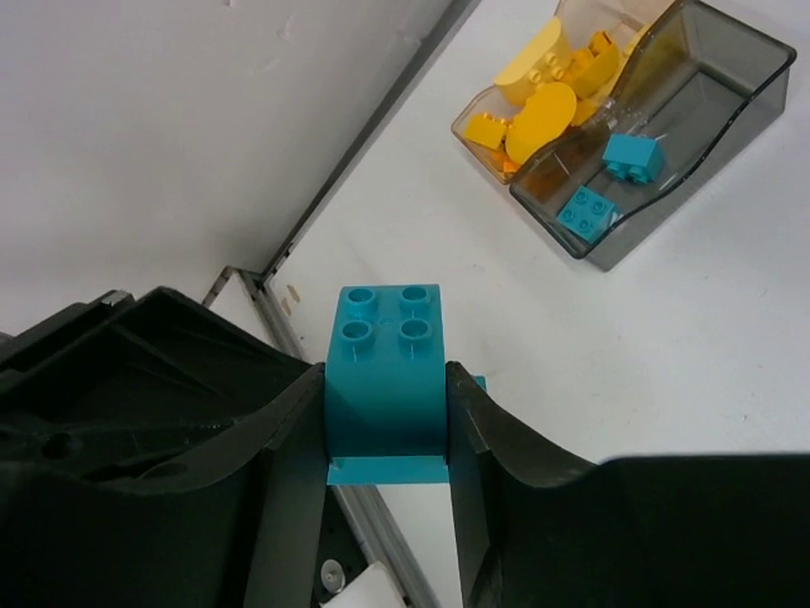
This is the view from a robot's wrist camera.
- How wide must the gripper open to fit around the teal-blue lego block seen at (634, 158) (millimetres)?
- Approx. 28 mm.
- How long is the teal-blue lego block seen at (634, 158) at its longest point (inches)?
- Approx. 1.7 in.
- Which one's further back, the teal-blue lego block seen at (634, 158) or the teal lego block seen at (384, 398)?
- The teal-blue lego block.
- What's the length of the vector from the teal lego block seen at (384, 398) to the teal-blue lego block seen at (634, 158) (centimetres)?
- Approx. 29.5 cm.
